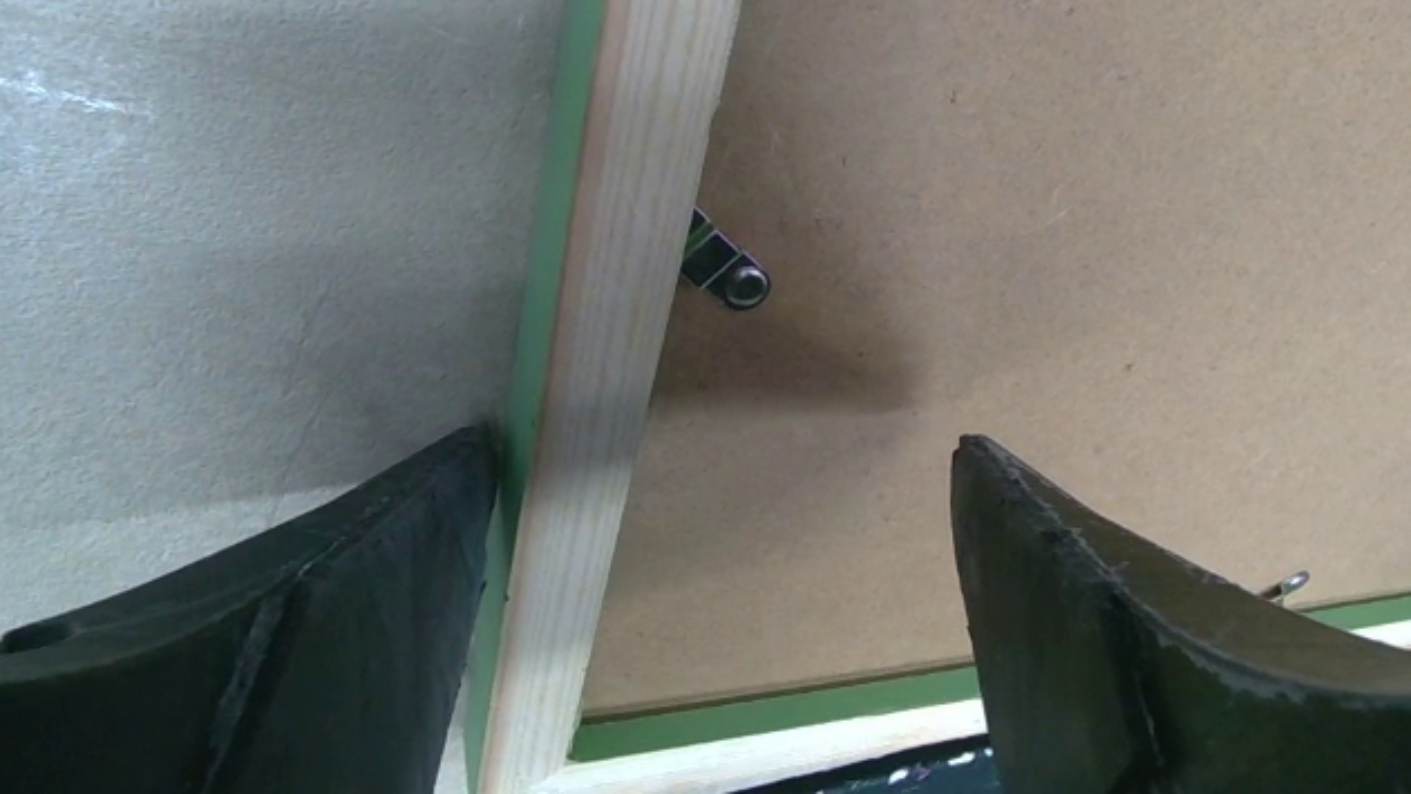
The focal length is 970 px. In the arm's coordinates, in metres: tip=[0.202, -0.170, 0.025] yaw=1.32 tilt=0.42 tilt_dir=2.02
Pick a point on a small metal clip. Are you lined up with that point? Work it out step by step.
Small metal clip: at (723, 271)
Going straight down, the gripper lands at: (688, 408)
Error right in the image: about 0.006 m
Error up in the image: about 0.025 m
Image right, in the arm's axes = (cos(yaw), sin(yaw)) = (cos(1.32), sin(1.32)) = (0.248, 0.969)
Image up, in the arm's axes = (-sin(yaw), cos(yaw)) = (-0.969, 0.248)
Move = error right * image right + error up * image up = 0.006 * (0.248, 0.969) + 0.025 * (-0.969, 0.248) = (-0.023, 0.012) m
New position = tip + move = (0.202, -0.170) + (-0.023, 0.012) = (0.179, -0.158) m
Length of the move = sqrt((-0.023)^2 + 0.012^2) = 0.026 m
Lined up (within 0.02 m)? 0.026 >= 0.02, so no
